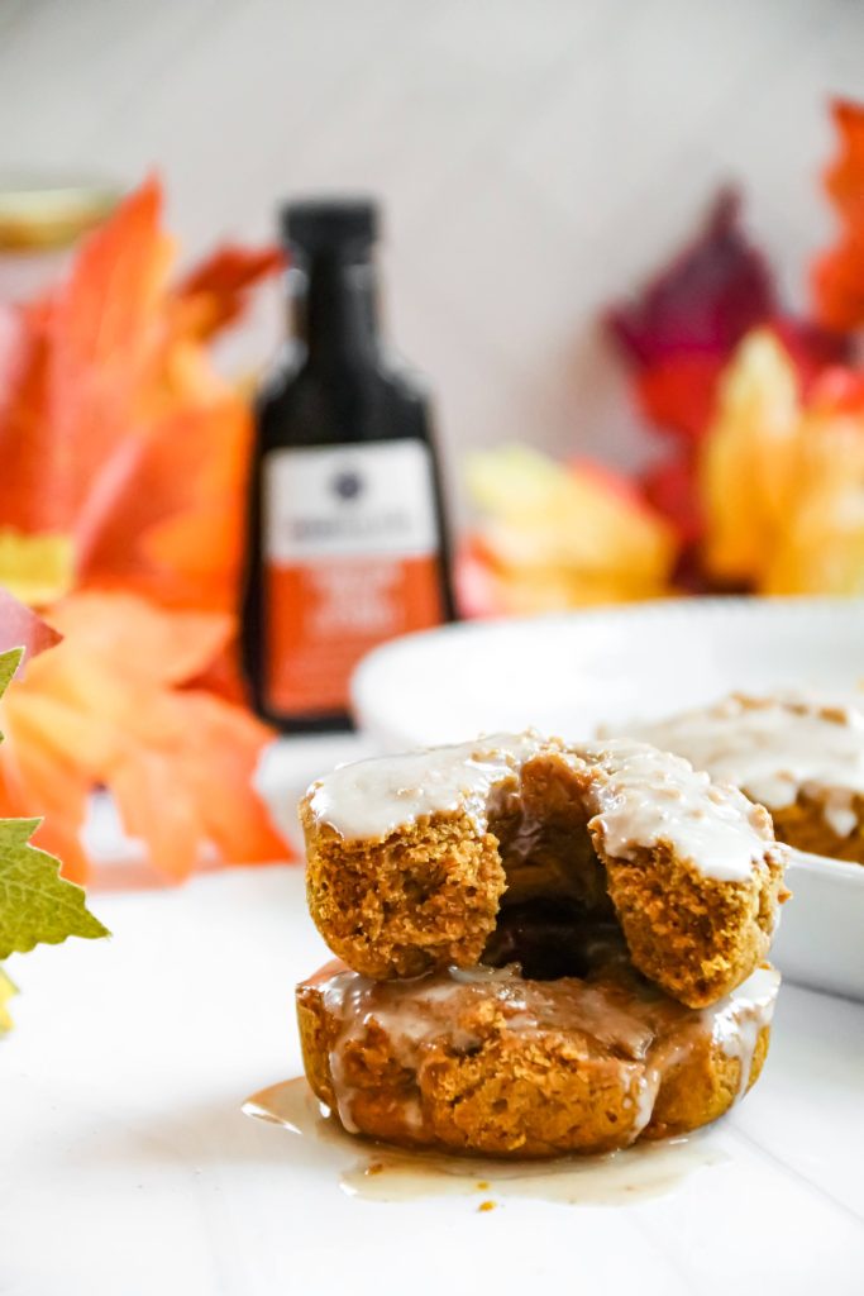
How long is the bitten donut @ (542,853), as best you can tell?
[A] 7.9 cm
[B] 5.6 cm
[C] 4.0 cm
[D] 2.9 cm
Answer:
[A]
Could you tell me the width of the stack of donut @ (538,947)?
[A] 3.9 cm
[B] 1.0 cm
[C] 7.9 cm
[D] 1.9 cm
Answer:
[C]
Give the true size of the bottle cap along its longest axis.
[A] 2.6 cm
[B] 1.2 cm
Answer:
[A]
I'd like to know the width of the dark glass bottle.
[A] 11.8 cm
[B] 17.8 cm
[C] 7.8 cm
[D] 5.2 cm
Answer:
[D]
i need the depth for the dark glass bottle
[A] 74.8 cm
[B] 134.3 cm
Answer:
[A]
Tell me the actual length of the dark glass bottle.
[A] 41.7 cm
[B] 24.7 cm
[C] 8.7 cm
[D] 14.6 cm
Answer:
[D]
